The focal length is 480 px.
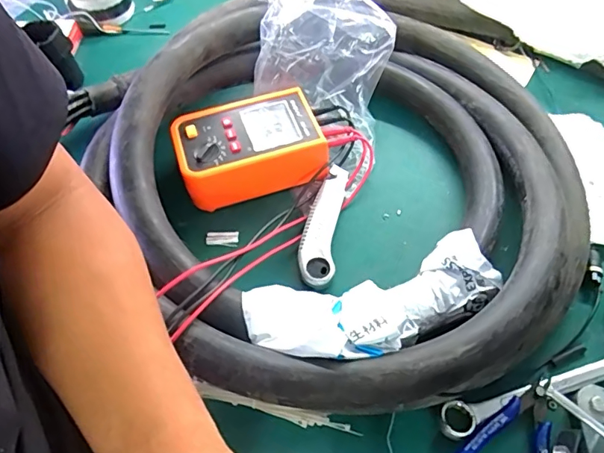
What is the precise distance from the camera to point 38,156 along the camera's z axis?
290 mm

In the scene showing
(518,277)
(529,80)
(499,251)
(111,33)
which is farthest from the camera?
(111,33)

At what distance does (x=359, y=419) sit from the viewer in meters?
0.404

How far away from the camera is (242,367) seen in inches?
14.40

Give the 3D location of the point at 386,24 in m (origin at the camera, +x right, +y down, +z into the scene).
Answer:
(0.103, -0.246, 0.585)

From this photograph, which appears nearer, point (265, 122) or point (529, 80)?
point (265, 122)

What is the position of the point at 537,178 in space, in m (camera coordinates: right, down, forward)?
(0.242, -0.049, 0.486)

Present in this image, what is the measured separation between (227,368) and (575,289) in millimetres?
322

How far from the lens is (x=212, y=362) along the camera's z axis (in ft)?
1.211

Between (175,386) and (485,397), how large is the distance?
0.272m

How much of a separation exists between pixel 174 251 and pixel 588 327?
0.396m

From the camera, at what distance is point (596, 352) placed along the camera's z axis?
0.440m

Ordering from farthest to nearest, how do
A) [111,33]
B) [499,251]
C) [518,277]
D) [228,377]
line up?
[111,33]
[499,251]
[518,277]
[228,377]

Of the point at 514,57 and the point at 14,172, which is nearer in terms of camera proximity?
the point at 14,172

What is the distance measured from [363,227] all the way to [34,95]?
1.143 feet

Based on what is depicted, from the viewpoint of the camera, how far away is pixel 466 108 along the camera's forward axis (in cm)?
57.7

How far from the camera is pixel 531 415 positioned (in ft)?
1.316

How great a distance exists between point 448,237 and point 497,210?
7.0cm

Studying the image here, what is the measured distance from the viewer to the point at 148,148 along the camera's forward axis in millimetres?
490

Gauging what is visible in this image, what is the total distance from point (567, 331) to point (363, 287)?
0.206 metres

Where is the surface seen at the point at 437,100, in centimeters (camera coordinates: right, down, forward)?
(17.0, -15.8, 59.8)

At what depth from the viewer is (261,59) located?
0.600 m
